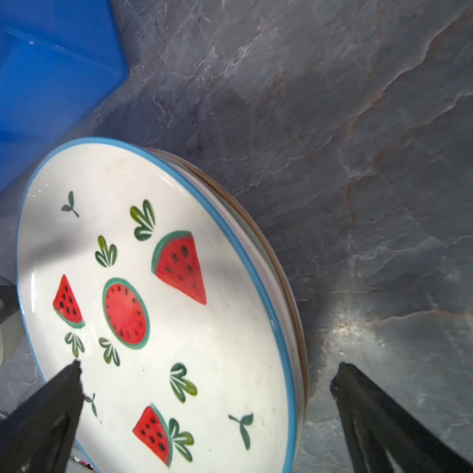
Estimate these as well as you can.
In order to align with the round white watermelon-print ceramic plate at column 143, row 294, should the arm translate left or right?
Left
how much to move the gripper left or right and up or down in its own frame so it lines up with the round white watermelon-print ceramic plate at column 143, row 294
3.9 cm left; 2.0 cm down
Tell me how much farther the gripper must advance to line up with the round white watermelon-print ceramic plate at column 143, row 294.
~6.7 cm
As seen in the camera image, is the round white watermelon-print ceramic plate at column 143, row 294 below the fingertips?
No
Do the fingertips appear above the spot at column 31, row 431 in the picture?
Yes
